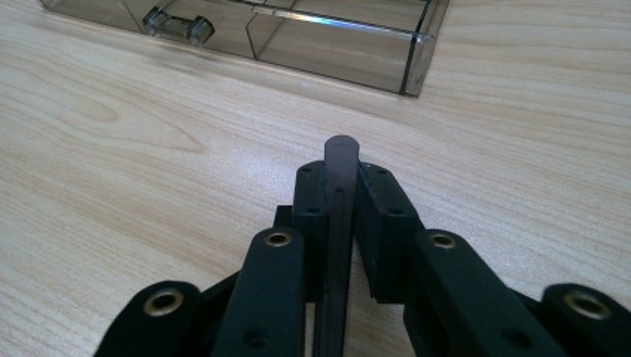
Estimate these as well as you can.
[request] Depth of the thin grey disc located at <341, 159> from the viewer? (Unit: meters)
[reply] It's about 0.097 meters away.
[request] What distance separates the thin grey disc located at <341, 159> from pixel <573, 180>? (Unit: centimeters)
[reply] Somewhere around 8.6 centimeters.
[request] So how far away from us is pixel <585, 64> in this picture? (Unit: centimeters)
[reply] Estimated at 14.2 centimeters.
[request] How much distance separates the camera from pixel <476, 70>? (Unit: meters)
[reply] Its depth is about 0.145 meters.
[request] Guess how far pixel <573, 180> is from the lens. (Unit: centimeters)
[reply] About 11.4 centimeters.
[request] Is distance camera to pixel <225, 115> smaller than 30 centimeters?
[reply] yes
